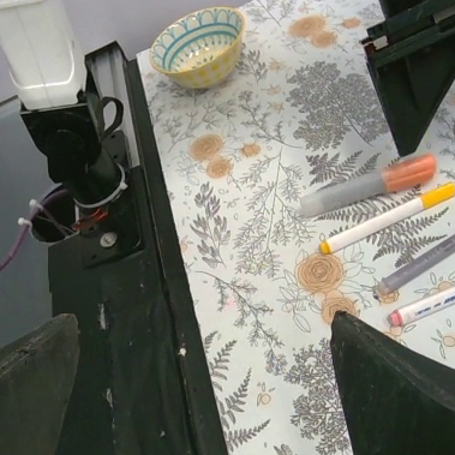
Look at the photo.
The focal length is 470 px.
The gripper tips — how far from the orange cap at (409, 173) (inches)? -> Close to 12.7 inches.
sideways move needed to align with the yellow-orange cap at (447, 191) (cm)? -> My estimate is 20.0 centimeters to the right.
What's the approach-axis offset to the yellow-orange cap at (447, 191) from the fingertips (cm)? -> Approx. 21.9 centimeters.
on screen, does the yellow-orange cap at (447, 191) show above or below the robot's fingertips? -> The yellow-orange cap at (447, 191) appears above the robot's fingertips in the camera image.
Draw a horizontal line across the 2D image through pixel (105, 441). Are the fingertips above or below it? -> In the 2D image, the fingertips are above pixel (105, 441).
